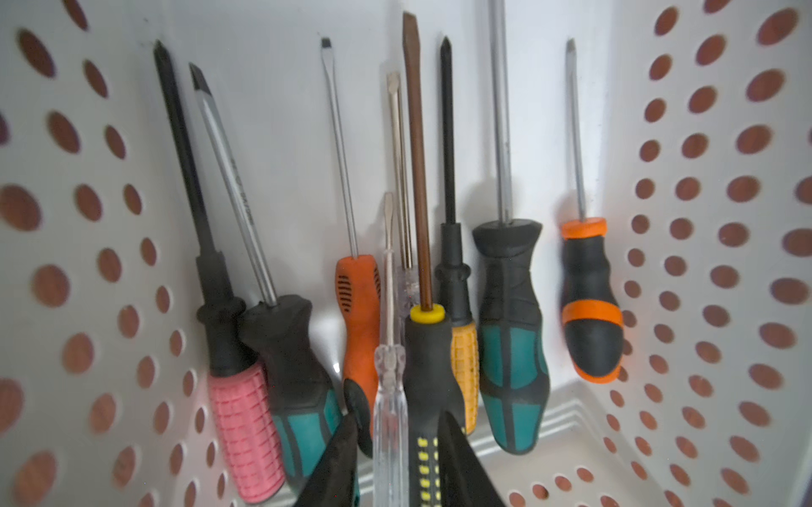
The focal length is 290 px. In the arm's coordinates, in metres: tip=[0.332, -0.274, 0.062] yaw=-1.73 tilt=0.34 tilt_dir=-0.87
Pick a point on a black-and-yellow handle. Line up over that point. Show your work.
Black-and-yellow handle: pixel (428, 373)
Spot straight below the gripper: (391, 404)
Offset right in the image ≈ 0.015 m
Offset up in the image ≈ 0.007 m
Image right, in the arm's axes = (cos(yaw), sin(yaw)) = (cos(-1.73), sin(-1.73)) = (-0.159, -0.987)
Image up, in the arm's axes = (-sin(yaw), cos(yaw)) = (0.987, -0.159)
Move = offset right × image right + offset up × image up = 0.015 × (-0.159, -0.987) + 0.007 × (0.987, -0.159) = (0.005, -0.016) m
Goal = tip + move = (0.332, -0.274) + (0.005, -0.016) = (0.337, -0.290) m
Distance to move = √(0.005² + (-0.016)²) = 0.017 m
Lined up before the move (within 0.02 m)? 0.017 < 0.02, so yes
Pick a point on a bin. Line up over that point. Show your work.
Bin: pixel (703, 220)
Spot straight below the gripper: (391, 404)
Offset right in the image ≈ 0.116 m
Offset up in the image ≈ 0.061 m
Image right, in the arm's axes = (cos(yaw), sin(yaw)) = (cos(-1.73), sin(-1.73)) = (-0.159, -0.987)
Image up, in the arm's axes = (-sin(yaw), cos(yaw)) = (0.987, -0.159)
Move = offset right × image right + offset up × image up = 0.116 × (-0.159, -0.987) + 0.061 × (0.987, -0.159) = (0.042, -0.124) m
Goal = tip + move = (0.332, -0.274) + (0.042, -0.124) = (0.374, -0.398) m
Distance to move = √(0.042² + (-0.124)²) = 0.131 m
Lined up before the move (within 0.02 m)? 0.131 ≥ 0.02, so no
